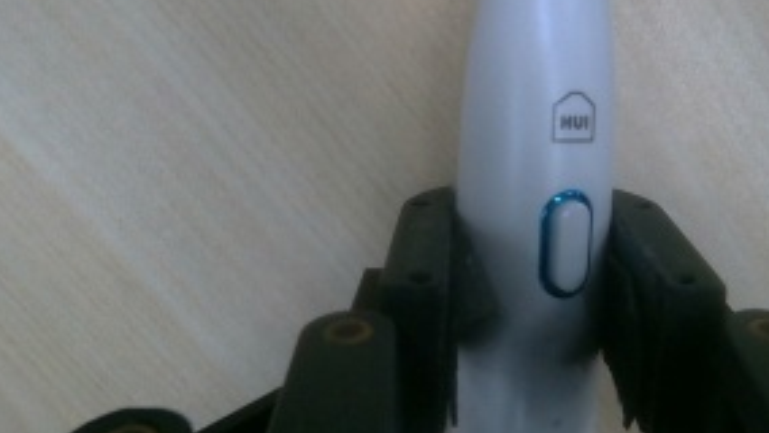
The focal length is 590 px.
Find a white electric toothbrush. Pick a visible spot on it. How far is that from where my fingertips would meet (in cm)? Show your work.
Where the fingertips would meet: at (516, 239), depth ≈ 11.2 cm
White electric toothbrush: at (532, 188), depth ≈ 8.3 cm
Forward = object depth - fingertip depth = 8.3 - 11.2 = -2.9 cm
Right of the fingertips ≈ 0.0 cm
Down from the fingertips ≈ -0.9 cm
Straight-line distance = √(forward² + right² + down²) = √((-2.9)² + 0.0² + (-0.9)²) = 3.0 cm
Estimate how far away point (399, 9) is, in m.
0.10
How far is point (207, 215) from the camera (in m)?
0.11
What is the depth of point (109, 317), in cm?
11.9
